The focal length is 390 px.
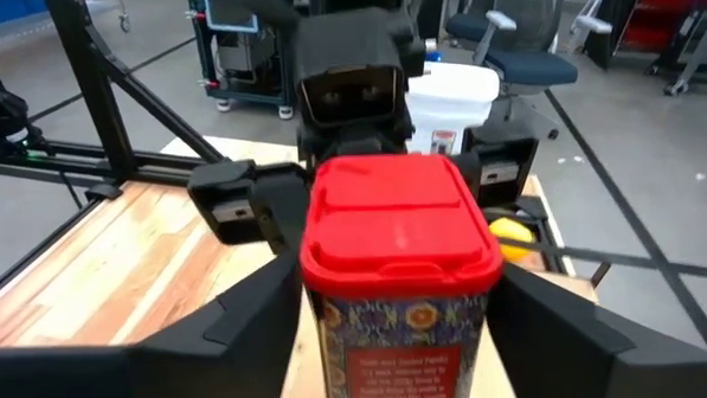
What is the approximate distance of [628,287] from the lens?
1.54 meters

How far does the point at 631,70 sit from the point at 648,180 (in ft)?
7.55

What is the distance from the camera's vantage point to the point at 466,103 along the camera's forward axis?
1.57 m

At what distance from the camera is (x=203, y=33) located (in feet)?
8.11

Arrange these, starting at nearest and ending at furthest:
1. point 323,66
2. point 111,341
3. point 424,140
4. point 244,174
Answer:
point 323,66
point 244,174
point 111,341
point 424,140

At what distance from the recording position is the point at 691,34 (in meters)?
3.36

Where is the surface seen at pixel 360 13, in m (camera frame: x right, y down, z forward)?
(0.003, -0.085, 0.175)

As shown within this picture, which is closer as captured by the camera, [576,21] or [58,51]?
[576,21]

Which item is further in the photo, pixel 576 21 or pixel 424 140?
pixel 576 21

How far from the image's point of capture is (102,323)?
1.508 feet

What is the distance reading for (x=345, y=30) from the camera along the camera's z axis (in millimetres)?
172

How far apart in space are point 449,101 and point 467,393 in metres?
1.58

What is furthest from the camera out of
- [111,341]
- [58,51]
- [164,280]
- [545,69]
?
[58,51]

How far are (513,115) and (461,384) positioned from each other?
9.941 ft

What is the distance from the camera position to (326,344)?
89mm

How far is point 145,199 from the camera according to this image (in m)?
0.66

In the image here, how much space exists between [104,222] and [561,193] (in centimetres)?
212.9

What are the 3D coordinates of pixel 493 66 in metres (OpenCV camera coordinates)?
(0.868, -0.821, 2.374)

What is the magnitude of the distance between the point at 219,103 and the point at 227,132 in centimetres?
41.0

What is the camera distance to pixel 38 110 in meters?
2.55

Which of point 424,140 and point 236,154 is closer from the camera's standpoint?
point 236,154

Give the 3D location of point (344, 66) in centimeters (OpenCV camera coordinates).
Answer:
(-0.4, -5.7, 16.6)

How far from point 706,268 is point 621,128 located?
1441 millimetres
